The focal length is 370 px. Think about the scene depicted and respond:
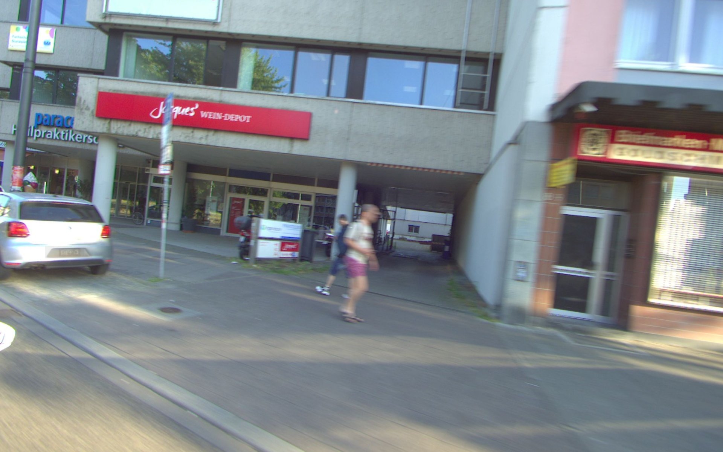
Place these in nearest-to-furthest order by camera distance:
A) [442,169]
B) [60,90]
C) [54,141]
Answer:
[442,169] < [54,141] < [60,90]

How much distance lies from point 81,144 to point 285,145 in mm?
13021

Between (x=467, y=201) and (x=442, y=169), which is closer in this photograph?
(x=442, y=169)

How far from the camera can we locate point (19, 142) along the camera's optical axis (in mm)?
16299

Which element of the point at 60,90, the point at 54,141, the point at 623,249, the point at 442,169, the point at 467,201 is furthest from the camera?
the point at 60,90

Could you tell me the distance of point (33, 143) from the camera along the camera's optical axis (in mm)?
19078

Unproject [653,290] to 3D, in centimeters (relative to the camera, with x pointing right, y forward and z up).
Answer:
(499, 637, -90)

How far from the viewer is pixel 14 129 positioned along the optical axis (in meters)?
19.0

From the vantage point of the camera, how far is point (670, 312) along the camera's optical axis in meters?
6.49

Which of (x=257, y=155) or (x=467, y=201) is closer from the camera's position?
(x=257, y=155)

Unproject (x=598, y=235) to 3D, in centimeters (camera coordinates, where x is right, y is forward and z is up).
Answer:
(453, 715, 2)

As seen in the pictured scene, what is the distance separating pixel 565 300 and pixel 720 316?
2353 millimetres

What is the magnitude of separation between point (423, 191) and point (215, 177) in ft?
35.6

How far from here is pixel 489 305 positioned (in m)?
7.04

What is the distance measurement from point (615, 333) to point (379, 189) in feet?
48.2

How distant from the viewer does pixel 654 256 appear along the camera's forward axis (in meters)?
6.46

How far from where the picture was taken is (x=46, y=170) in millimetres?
27750

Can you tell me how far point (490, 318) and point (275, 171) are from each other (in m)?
13.8

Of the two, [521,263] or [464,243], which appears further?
[464,243]

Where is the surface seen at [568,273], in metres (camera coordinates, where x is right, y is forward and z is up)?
(4.07, 7.35, -0.71)

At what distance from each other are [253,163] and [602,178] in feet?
43.4

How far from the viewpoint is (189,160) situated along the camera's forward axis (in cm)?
1775

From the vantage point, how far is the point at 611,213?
7159 millimetres
